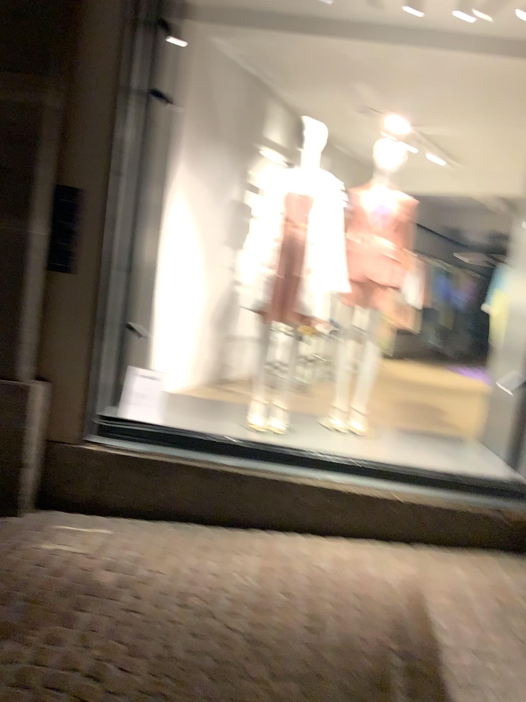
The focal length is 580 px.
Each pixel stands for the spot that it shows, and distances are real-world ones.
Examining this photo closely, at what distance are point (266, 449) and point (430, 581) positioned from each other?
1140 millimetres

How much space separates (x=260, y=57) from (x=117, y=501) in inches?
134

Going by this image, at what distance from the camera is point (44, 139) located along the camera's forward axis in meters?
2.95

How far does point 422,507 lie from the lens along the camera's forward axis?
308 centimetres

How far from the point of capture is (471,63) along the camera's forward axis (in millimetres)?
3822

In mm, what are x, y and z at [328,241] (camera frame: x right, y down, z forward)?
(395, -603, 3439)

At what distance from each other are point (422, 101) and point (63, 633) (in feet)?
13.6

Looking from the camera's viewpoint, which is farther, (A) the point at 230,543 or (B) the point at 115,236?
(B) the point at 115,236

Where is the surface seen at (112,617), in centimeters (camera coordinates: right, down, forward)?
(-58, 106, 225)

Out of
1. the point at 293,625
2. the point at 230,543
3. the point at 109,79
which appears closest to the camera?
the point at 293,625

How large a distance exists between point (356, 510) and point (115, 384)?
1522 millimetres

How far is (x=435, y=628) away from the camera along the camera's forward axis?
2502mm

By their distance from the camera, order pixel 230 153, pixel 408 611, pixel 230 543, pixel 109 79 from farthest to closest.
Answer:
pixel 230 153 → pixel 109 79 → pixel 230 543 → pixel 408 611

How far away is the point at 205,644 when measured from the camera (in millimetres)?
2150

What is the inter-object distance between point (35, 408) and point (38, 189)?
1.15 metres

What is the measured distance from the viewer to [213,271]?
11.6 feet

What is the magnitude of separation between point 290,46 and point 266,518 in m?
3.33

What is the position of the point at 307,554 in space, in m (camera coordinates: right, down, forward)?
(0.21, 0.97, 2.68)

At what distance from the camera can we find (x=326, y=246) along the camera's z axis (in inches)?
135

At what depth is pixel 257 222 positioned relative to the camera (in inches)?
135

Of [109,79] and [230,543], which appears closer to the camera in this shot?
[230,543]

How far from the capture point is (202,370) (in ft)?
14.1

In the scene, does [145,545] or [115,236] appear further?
[115,236]
